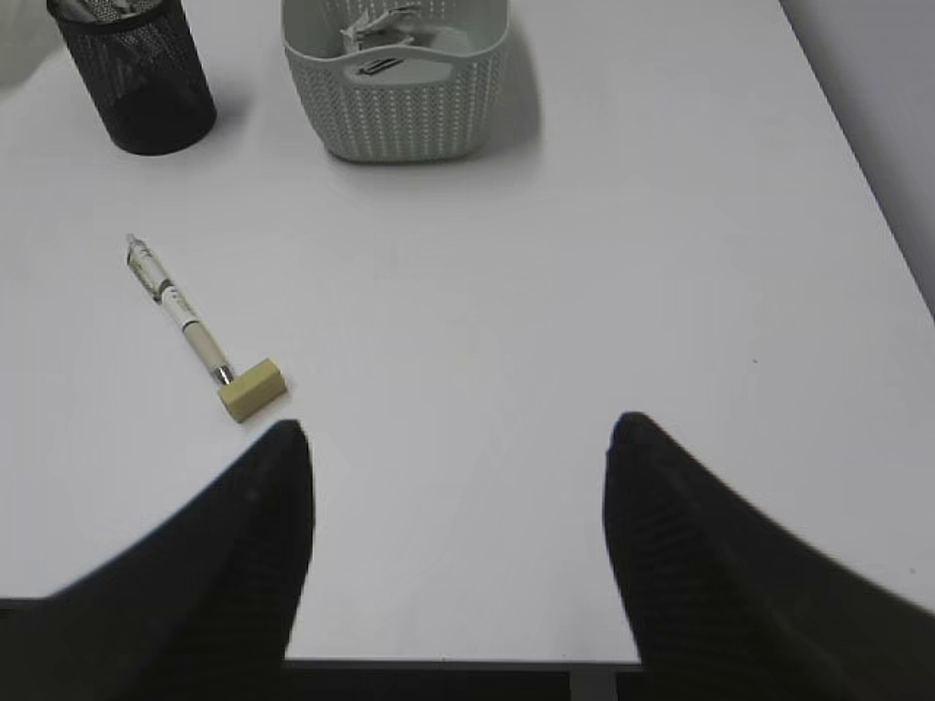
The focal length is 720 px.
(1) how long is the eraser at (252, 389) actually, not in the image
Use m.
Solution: 0.031
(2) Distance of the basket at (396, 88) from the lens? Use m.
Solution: 0.439
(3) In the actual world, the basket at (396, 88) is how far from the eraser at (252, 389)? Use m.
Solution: 0.202
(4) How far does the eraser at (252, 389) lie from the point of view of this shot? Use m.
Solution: 0.370
